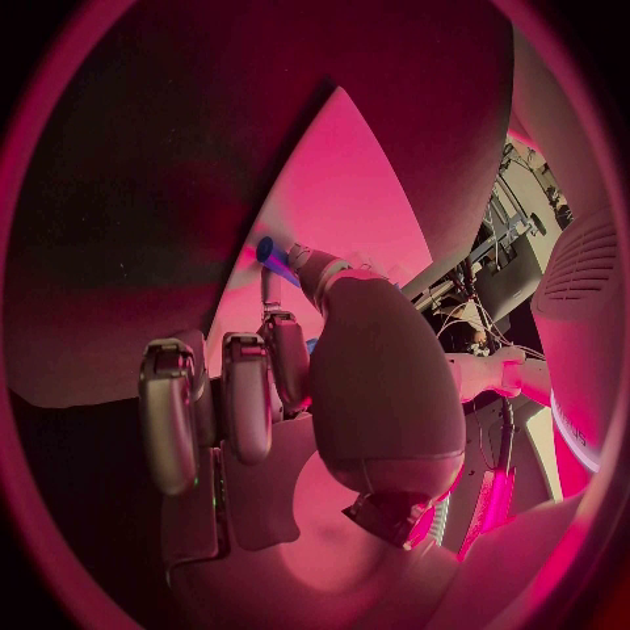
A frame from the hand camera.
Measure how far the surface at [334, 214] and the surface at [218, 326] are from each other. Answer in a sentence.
Taking depth into account, the surface at [334, 214] and the surface at [218, 326] are 13.8 centimeters apart.

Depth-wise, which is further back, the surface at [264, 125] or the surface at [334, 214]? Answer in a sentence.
In terms of distance to the camera, between the surface at [264, 125] and the surface at [334, 214] the larger belongs to the surface at [334, 214].

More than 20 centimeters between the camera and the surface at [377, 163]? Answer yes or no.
No.

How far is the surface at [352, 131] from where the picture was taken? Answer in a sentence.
The range from the camera to the surface at [352, 131] is 7.4 centimeters.

